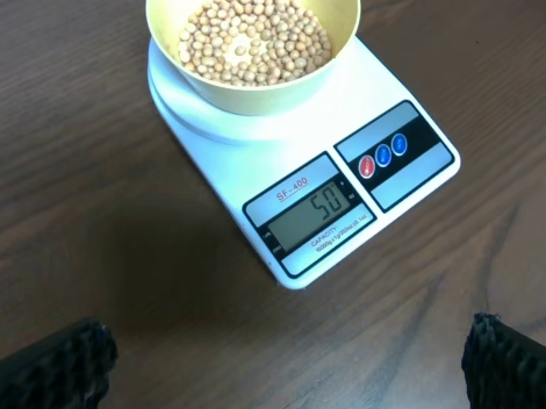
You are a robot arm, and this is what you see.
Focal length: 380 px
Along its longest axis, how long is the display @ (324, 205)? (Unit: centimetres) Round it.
5 cm
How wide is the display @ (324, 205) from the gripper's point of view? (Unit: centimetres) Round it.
2 cm
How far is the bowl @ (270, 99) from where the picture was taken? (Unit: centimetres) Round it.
21 cm
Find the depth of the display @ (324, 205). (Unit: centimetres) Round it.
24 cm
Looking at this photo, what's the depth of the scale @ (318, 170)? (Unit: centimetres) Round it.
24 cm
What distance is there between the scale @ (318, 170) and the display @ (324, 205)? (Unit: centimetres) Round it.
2 cm
